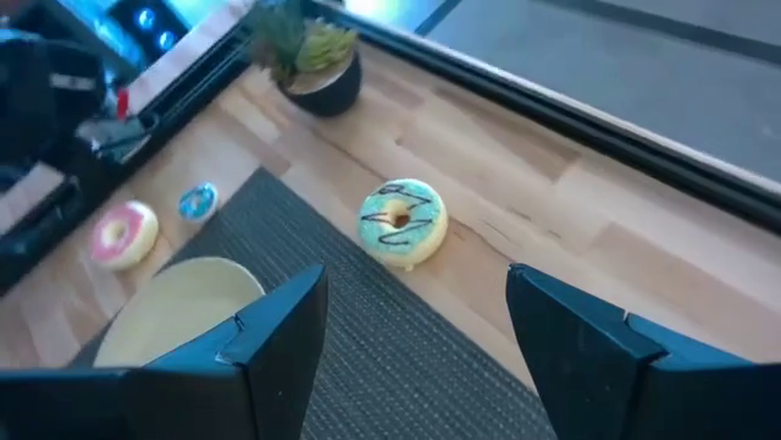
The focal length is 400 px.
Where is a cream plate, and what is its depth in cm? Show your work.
Pixel: (190, 297)
Opposite edges: (96, 356), (241, 265)
Size in pixels = sqrt((241 - 96)^2 + (356 - 265)^2) = 171 px
True size ≈ 17.5 cm
Distance from the camera = focal length * true size / size in pixels = 400 * 17.5 / 171 = 40.9 cm
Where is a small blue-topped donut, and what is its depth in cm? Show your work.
Pixel: (403, 215)
Opposite edges: (378, 258), (427, 185)
Size in pixels = sqrt((427 - 378)^2 + (258 - 185)^2) = 88 px
True size ≈ 7.9 cm
Distance from the camera = focal length * true size / size in pixels = 400 * 7.9 / 88 = 35.9 cm
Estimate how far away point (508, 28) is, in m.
1.635
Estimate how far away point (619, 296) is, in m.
0.304
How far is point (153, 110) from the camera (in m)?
0.553
